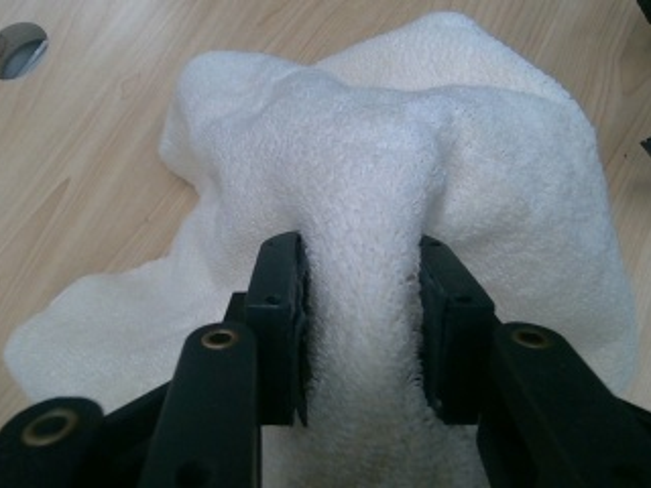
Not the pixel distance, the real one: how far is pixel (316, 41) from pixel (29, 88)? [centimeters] 19.6 centimeters
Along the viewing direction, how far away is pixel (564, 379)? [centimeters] 6.2 centimeters
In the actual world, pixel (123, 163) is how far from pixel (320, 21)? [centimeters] 15.5 centimeters
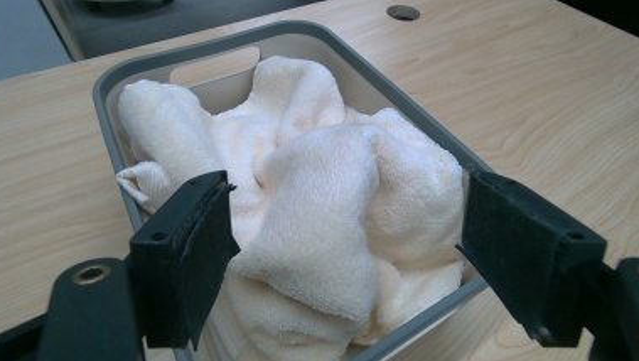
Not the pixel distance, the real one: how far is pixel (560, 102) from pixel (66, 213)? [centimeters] 50.3 centimeters
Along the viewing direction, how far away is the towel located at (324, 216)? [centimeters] 17.9 centimeters
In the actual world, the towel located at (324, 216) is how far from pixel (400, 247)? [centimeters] 8.0 centimeters
